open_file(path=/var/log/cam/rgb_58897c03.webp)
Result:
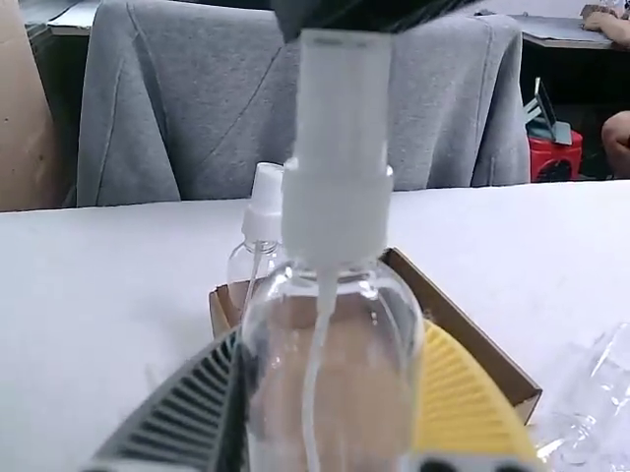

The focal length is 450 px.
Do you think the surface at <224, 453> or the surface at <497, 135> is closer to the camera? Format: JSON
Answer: {"estimate": "surface at <224, 453>"}
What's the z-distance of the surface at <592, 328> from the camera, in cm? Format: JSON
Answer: {"estimate_cm": 37.2}
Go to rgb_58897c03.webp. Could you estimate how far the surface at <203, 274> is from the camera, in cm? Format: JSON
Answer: {"estimate_cm": 38.9}
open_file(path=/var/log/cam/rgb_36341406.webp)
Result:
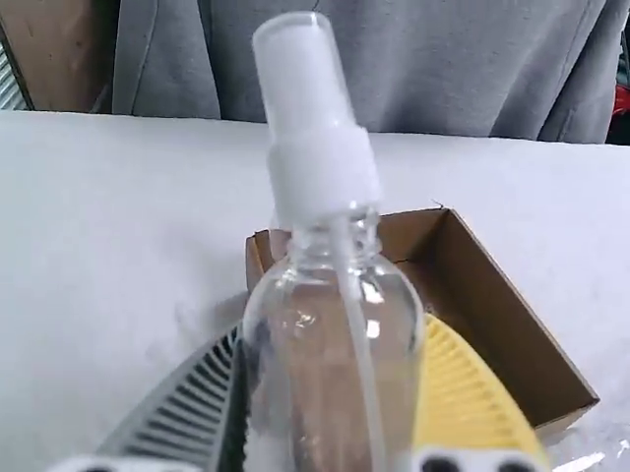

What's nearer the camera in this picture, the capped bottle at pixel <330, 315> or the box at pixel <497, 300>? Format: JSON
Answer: {"estimate": "capped bottle"}
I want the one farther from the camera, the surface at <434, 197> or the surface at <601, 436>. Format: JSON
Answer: {"estimate": "surface at <434, 197>"}
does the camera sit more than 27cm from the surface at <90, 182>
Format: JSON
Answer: {"estimate": true}
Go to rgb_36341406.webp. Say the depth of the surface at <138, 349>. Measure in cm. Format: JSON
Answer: {"estimate_cm": 27.7}
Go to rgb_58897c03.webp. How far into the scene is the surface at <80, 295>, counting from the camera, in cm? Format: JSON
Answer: {"estimate_cm": 35.8}
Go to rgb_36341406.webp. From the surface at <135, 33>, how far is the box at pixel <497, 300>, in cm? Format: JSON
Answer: {"estimate_cm": 39.5}
